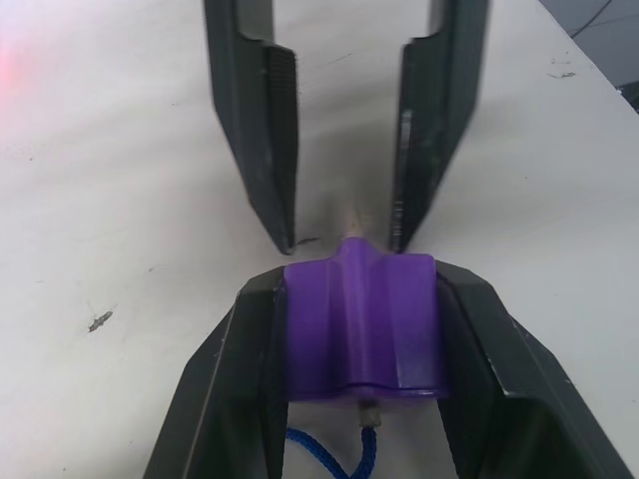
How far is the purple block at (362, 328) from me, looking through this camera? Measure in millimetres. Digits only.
71
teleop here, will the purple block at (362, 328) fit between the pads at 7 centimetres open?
yes
